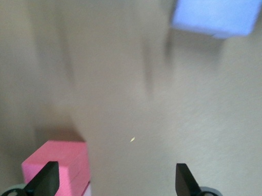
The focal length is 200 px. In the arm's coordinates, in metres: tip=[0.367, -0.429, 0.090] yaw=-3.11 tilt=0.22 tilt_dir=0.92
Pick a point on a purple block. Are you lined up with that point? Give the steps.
Purple block: pixel (218, 2)
Going straight down, the gripper lands at: (133, 126)
Error right in the picture ≈ 0.077 m
Error up in the picture ≈ 0.135 m
Picture right, in the arm's axes = (cos(yaw), sin(yaw)) = (cos(-3.11), sin(-3.11)) = (-1.000, -0.032)
Picture up, in the arm's axes = (-sin(yaw), cos(yaw)) = (0.032, -1.000)
Move = error right × picture right + error up × picture up = 0.077 × (-1.000, -0.032) + 0.135 × (0.032, -1.000) = (-0.073, -0.137) m
Target = tip + move = (0.367, -0.429) + (-0.073, -0.137) = (0.294, -0.566) m
Length of the move = √((-0.073)² + (-0.137)²) = 0.155 m
Lined up (within 0.02 m)? 0.155 ≥ 0.02, so no
